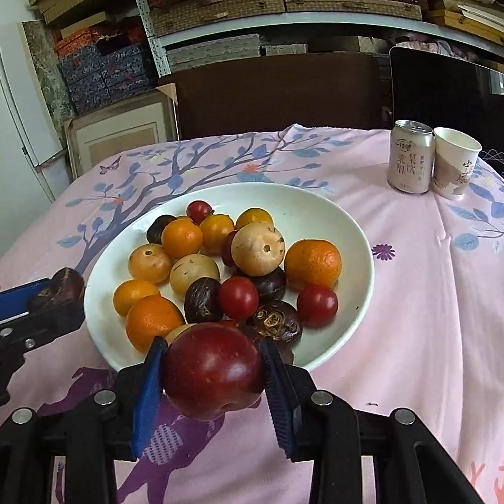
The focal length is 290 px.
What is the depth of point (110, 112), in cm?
112.9
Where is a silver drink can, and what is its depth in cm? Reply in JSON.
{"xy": [412, 140], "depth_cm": 26.1}
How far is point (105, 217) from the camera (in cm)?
41.9
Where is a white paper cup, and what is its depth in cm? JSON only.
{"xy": [454, 184], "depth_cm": 26.4}
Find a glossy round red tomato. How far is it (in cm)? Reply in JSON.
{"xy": [317, 304], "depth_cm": 19.1}
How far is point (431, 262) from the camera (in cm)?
22.3
